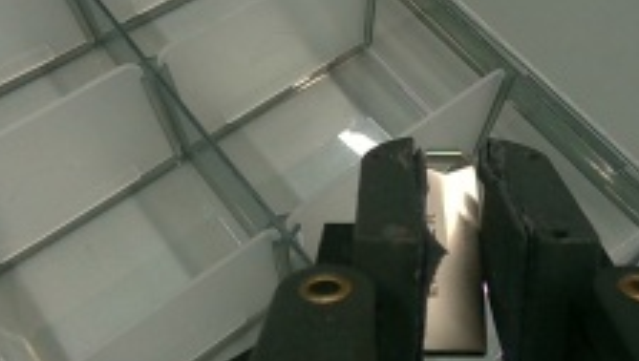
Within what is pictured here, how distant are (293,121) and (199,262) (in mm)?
47

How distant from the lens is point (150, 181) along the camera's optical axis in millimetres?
170

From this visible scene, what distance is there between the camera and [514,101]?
0.143 meters

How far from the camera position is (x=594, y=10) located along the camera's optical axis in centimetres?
19.4

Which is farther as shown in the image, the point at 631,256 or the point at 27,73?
the point at 27,73

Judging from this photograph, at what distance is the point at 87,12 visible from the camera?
17.6 cm

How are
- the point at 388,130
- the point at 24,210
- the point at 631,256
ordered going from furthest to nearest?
the point at 388,130, the point at 24,210, the point at 631,256

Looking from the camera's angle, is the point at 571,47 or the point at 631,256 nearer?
the point at 631,256

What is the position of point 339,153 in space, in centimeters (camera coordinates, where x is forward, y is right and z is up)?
(17.4, 0.6, 0.8)

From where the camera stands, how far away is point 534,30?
19.0 cm

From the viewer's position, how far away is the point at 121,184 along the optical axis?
6.58 inches

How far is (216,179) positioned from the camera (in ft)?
0.519

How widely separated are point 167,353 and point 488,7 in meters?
0.139

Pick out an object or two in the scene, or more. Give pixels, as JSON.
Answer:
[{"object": "thin clear divider plate", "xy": [457, 121]}]

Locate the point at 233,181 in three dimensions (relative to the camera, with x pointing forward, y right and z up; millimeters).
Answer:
(144, -19, 0)

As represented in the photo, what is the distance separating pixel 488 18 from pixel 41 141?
131mm

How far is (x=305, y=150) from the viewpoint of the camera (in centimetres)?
17.5

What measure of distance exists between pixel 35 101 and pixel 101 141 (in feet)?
0.156
